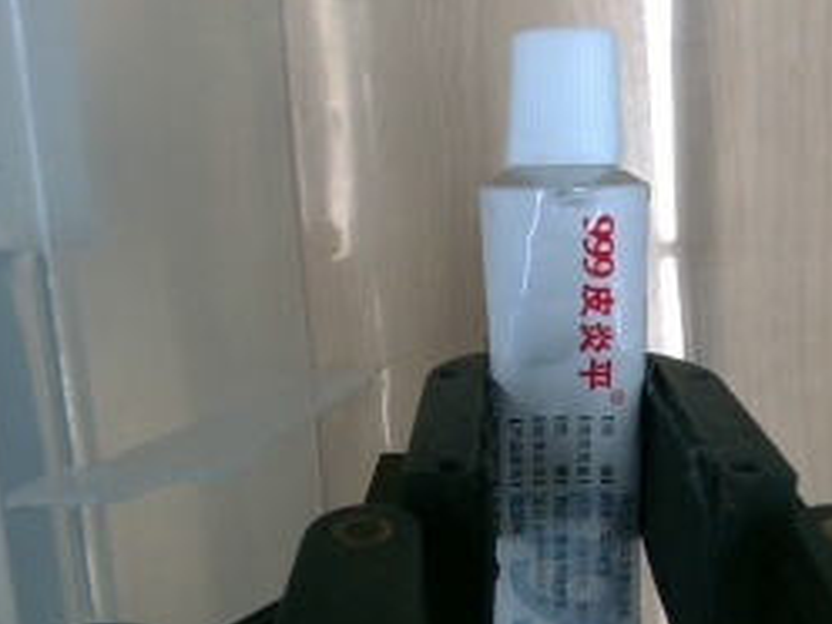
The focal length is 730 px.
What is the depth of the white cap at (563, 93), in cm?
8.7
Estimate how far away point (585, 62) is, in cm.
9.0
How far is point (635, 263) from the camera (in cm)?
9.0
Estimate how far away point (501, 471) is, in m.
0.094
